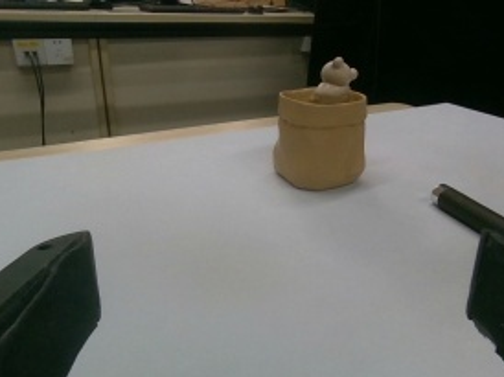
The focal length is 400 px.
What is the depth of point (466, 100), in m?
1.080
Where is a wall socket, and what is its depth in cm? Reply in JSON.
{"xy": [52, 50], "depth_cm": 128.2}
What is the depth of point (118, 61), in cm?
142.4
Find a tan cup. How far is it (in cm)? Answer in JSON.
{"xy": [319, 148], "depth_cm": 33.2}
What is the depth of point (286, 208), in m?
0.324
